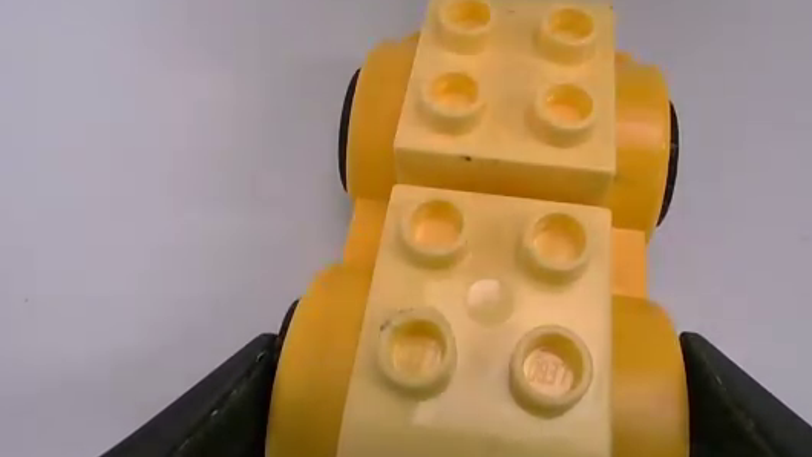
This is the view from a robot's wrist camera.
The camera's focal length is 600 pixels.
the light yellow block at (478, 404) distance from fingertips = 1.0 inches
